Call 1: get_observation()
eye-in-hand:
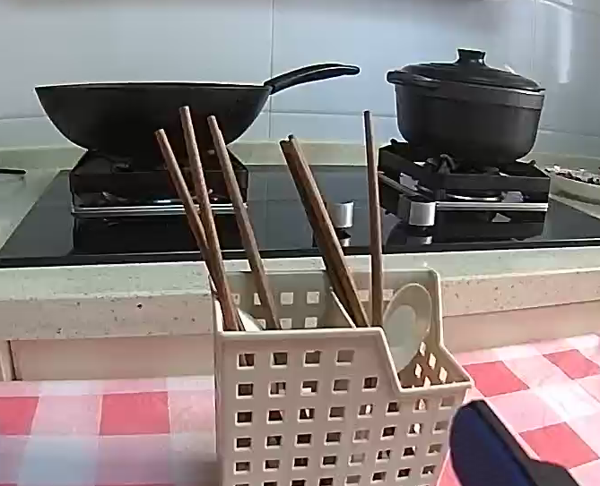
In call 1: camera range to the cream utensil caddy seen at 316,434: 11.7in.
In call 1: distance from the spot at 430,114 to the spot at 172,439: 22.0in.
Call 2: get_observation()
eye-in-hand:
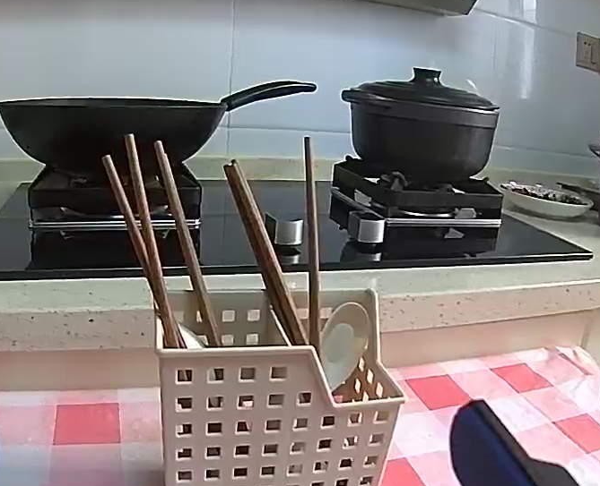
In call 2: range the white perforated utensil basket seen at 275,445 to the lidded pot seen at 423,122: 21.6in.
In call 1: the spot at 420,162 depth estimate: 30.9in.
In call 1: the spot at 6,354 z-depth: 17.3in.
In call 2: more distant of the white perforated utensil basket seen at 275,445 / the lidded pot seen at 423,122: The lidded pot.
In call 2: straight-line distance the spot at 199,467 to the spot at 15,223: 18.3in.
